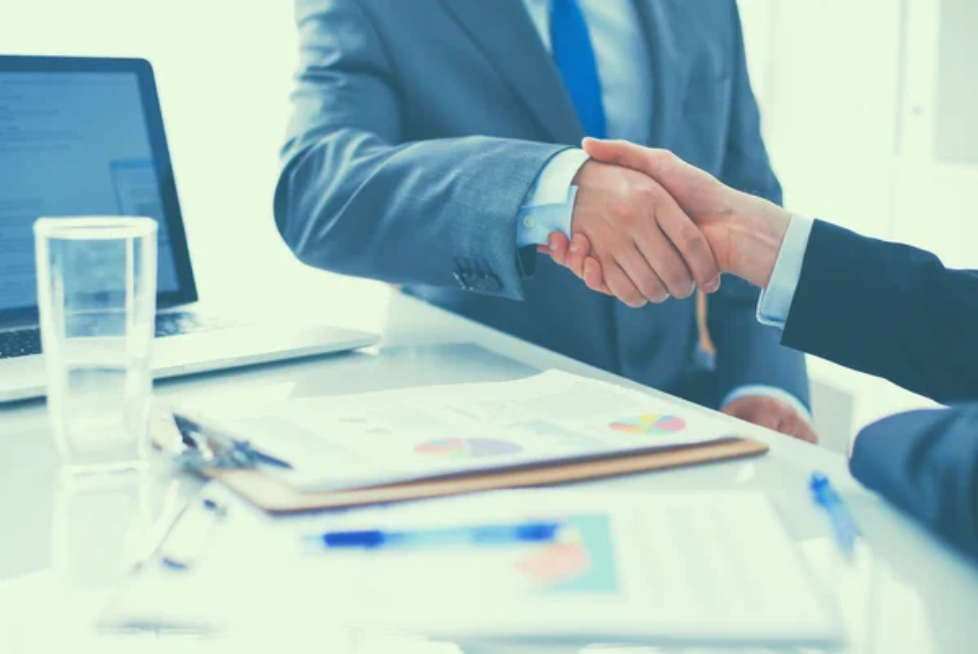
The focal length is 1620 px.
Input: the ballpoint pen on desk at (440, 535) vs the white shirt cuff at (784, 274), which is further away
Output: the white shirt cuff
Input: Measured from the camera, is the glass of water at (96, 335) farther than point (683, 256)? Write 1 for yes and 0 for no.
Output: 0
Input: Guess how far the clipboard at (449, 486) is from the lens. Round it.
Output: 0.79 meters
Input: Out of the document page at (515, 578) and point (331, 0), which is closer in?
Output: the document page at (515, 578)
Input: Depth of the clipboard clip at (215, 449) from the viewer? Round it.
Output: 0.85 meters
